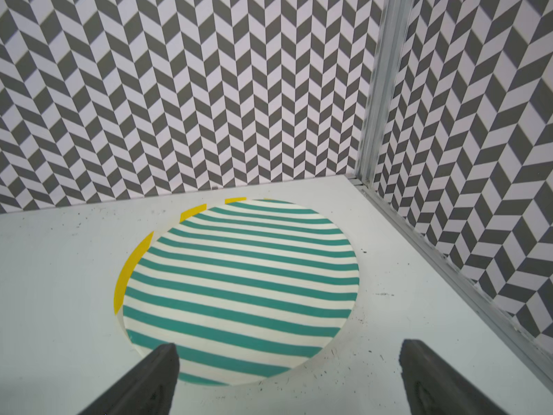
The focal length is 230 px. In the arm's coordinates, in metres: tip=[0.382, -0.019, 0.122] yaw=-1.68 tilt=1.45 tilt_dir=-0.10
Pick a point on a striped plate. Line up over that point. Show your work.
Striped plate: at (242, 280)
Spot straight below the gripper: below the picture
Offset right in the picture ≈ -0.029 m
Offset up in the picture ≈ 0.131 m
Picture right, in the arm's axes = (cos(yaw), sin(yaw)) = (cos(-1.68), sin(-1.68)) = (-0.109, -0.994)
Picture up, in the arm's axes = (-sin(yaw), cos(yaw)) = (0.994, -0.109)
Move = offset right × picture right + offset up × picture up = -0.029 × (-0.109, -0.994) + 0.131 × (0.994, -0.109) = (0.133, 0.015) m
Goal = tip + move = (0.382, -0.019) + (0.133, 0.015) = (0.515, -0.004) m
Length of the move = √(0.133² + 0.015²) = 0.134 m
Lined up before the move (within 0.02 m)? 0.134 ≥ 0.02, so no
